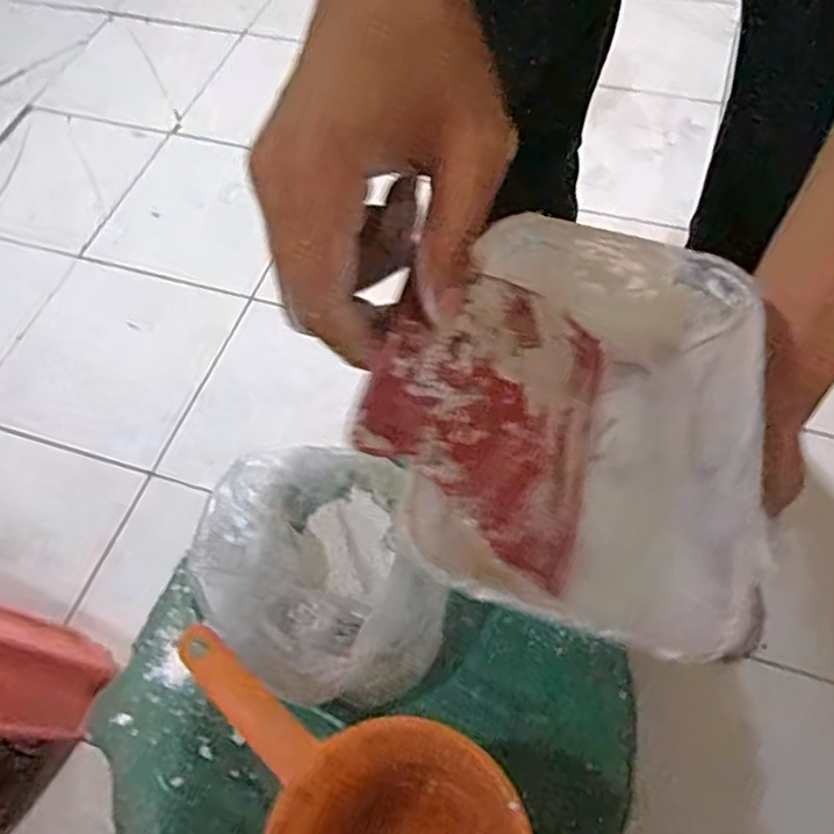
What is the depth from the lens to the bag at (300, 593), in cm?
53.5
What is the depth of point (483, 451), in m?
0.27
